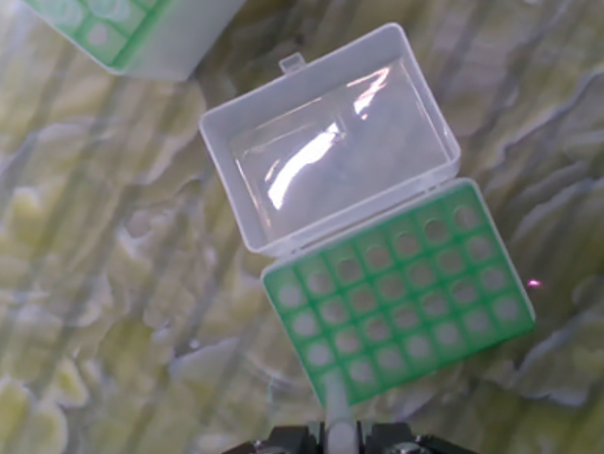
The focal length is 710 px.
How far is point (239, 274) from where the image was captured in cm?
51.5

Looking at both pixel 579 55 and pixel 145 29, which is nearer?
pixel 145 29

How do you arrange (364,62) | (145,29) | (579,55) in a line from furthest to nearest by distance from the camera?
(579,55) > (364,62) > (145,29)

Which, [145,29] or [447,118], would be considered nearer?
[145,29]

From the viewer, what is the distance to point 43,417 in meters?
0.544

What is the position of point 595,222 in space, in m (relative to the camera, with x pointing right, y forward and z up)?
(0.203, 0.480, 0.003)

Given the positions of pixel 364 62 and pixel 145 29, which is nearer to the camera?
pixel 145 29

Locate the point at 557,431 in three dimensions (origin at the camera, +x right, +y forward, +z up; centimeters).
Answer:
(18.5, 50.1, -14.8)

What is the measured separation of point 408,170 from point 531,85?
0.329 ft

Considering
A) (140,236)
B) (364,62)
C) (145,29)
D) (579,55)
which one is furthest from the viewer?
(140,236)

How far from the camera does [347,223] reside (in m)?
0.391

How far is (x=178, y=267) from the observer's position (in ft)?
1.702

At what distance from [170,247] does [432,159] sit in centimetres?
19.7

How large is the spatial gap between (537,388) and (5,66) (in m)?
0.438

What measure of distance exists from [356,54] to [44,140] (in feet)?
0.799

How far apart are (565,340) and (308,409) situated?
0.193 m

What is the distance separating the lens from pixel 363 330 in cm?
37.3

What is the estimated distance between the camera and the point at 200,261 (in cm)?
51.6

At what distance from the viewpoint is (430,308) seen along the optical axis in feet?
1.197

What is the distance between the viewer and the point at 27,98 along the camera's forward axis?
0.514m

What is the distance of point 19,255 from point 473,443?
356 millimetres

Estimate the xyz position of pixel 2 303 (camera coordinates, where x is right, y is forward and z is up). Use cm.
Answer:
(-21.8, 53.6, -5.6)

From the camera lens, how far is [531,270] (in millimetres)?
489
